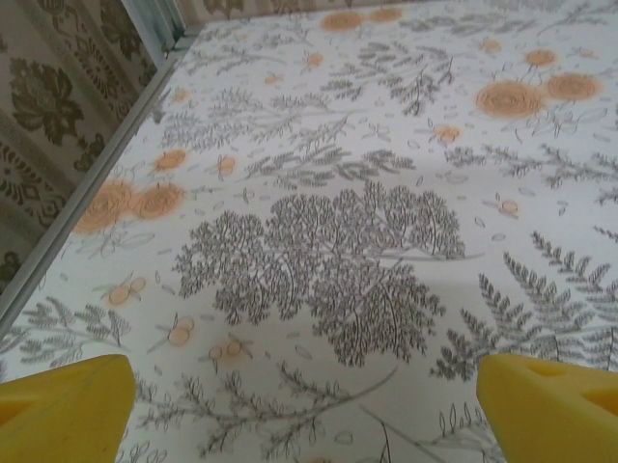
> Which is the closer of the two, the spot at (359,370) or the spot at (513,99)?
the spot at (359,370)
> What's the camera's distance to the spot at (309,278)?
7.6 inches
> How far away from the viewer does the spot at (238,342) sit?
7.0 inches
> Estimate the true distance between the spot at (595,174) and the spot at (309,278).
6.5 inches
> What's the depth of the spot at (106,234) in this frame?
9.3 inches
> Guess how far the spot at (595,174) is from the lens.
8.0 inches
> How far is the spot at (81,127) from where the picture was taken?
14.0 inches
